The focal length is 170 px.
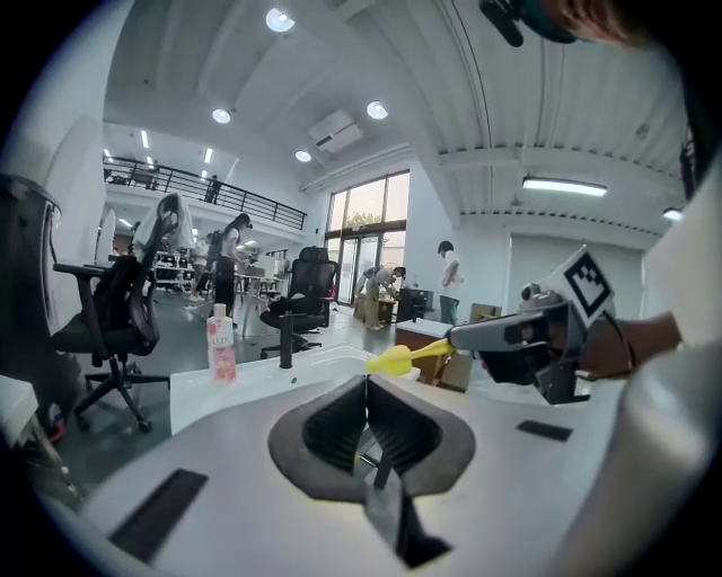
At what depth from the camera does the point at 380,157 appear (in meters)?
3.801

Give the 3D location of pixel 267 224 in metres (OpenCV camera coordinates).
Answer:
(-3.238, -2.188, 5.093)

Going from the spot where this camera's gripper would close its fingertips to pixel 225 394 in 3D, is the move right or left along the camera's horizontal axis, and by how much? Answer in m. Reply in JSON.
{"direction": "left", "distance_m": 0.356}

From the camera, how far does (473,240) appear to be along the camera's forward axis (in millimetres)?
3086

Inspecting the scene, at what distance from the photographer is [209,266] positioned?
178.8cm

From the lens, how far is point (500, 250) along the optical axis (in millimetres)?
2787

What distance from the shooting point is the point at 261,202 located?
4.771 m

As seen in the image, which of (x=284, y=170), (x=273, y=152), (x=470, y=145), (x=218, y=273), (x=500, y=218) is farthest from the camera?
(x=284, y=170)

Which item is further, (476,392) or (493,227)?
(493,227)

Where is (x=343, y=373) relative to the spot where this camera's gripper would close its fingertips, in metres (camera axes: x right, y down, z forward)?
(-0.092, 0.303, 0.556)

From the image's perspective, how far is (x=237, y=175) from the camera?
3.851 meters

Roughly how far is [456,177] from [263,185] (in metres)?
5.601

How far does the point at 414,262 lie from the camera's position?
12.239ft

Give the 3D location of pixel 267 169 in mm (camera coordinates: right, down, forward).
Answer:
(-3114, -3910, 4405)

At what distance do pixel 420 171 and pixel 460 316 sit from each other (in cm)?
362.7

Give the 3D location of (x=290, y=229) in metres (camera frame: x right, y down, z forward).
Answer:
(-2.687, -2.210, 5.758)

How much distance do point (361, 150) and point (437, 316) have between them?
479.7 cm

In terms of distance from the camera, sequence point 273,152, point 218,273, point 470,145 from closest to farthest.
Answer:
point 470,145 < point 218,273 < point 273,152

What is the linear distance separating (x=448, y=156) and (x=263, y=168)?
18.023 feet

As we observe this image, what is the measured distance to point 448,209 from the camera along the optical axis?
8.808 feet

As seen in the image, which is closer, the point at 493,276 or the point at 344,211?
the point at 493,276

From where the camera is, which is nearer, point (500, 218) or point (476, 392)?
point (476, 392)

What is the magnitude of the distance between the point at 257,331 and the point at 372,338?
1747mm

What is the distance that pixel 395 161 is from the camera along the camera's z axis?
12.674ft

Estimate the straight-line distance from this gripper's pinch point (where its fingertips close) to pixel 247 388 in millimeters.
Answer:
473

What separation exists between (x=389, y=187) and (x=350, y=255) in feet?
7.608

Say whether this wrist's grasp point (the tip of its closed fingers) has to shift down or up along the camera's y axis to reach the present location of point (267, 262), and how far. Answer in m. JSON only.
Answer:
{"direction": "up", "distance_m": 0.434}
